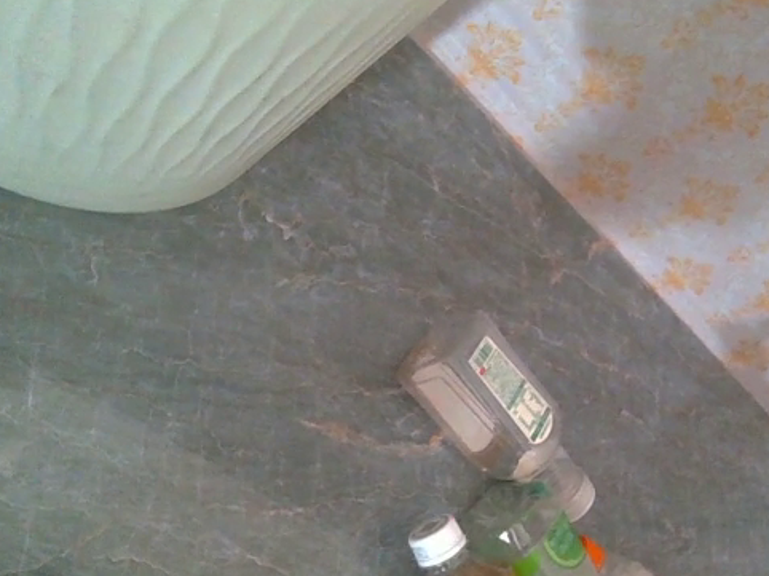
In the wrist camera's frame, what's the left/right, up/down and forward/back translation from the green label at pixel (565, 548) to the white cap at pixel (437, 540)?
[A] right 3.1 inches, then up 0.7 inches, then back 1.9 inches
[B] left 3.1 inches, then up 0.7 inches, then back 1.9 inches
B
Please say whether the white cap at pixel (437, 540) is narrow enough for gripper fingers that open to 2 inches.
[A] No
[B] Yes
B
